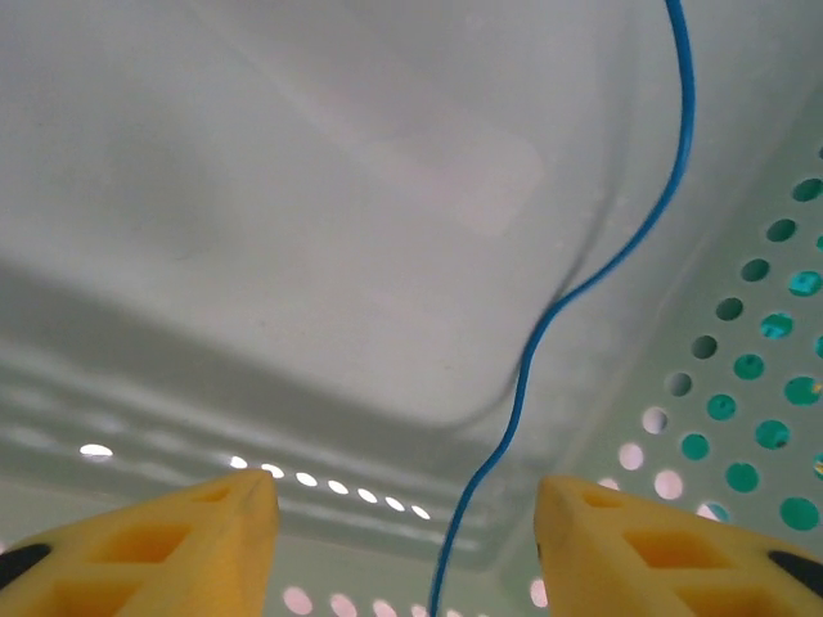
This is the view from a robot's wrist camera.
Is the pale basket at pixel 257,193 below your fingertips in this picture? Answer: Nope.
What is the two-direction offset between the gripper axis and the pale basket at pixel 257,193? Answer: 3.6 centimeters left, 4.4 centimeters up.
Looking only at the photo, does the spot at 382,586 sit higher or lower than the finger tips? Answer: Lower.
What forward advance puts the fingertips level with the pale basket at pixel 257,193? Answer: 5.3 centimeters forward.
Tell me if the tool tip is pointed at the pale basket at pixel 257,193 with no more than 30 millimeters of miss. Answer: Nope.
